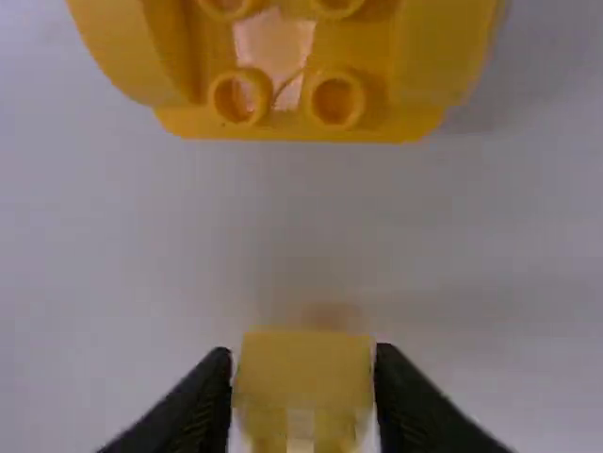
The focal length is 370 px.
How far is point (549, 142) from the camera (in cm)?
7.6
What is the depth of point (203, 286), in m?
0.112
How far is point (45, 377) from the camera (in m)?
0.152
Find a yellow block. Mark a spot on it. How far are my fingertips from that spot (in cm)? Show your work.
Where the fingertips would meet: at (305, 366), depth ≈ 9.5 cm
Yellow block: at (303, 382), depth ≈ 8.5 cm
Forward = object depth − fingertip depth = 8.5 − 9.5 = -1.0 cm
Right of the fingertips ≈ 0.0 cm
Down from the fingertips ≈ 0.0 cm
Distance = √(forward² + right² + down²) = √((-1.0)² + 0.0² + 0.0²) = 1.0 cm
